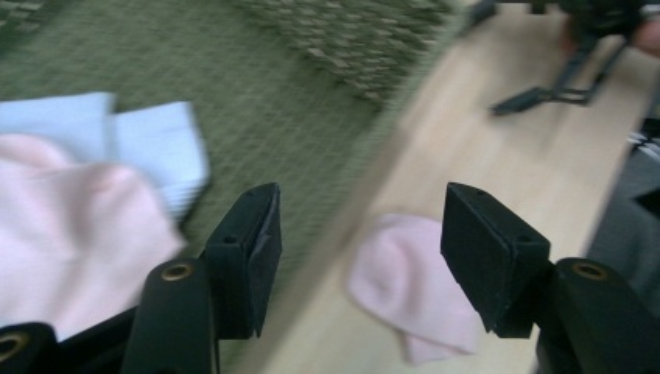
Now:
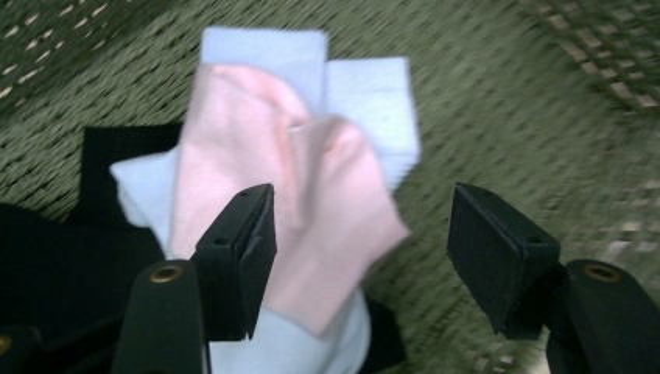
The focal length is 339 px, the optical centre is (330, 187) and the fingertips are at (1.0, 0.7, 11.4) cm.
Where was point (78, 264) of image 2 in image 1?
out of view
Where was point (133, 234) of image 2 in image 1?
out of view
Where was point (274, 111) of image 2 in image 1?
[26, 167]
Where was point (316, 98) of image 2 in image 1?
[99, 149]
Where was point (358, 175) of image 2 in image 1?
[136, 205]
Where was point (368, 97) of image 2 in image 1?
[154, 139]
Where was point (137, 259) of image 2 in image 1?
out of view
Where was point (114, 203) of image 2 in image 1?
out of view
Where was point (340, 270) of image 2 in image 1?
[121, 286]
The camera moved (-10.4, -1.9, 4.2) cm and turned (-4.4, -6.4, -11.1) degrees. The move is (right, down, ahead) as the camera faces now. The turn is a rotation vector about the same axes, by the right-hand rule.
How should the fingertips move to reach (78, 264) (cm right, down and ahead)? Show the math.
Match in image 1: out of view, so can't triangulate
Depth by eye ~ 15.1 cm
Right of the camera = (x - centre x) * depth / focal length = (78 - 330) * 15.1 / 339 = -11.2 cm
Down from the camera = (y - centre y) * depth / focal length = (264 - 187) * 15.1 / 339 = 3.4 cm
Offset = (right, down, depth) - fingertips = (-11.2, 3.4, 15.1) - (1.0, 0.7, 11.4) = (-12.2, 2.7, 3.7) cm
Between the fingers? no
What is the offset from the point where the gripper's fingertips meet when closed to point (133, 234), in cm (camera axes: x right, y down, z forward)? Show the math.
Match in image 1: out of view, so can't triangulate
Depth by eye ~ 15.7 cm
Right of the camera = (x - centre x) * depth / focal length = (133 - 330) * 15.7 / 339 = -9.1 cm
Down from the camera = (y - centre y) * depth / focal length = (234 - 187) * 15.7 / 339 = 2.2 cm
Offset = (right, down, depth) - fingertips = (-9.1, 2.2, 15.7) - (1.0, 0.7, 11.4) = (-10.1, 1.5, 4.3) cm
Between the fingers? no
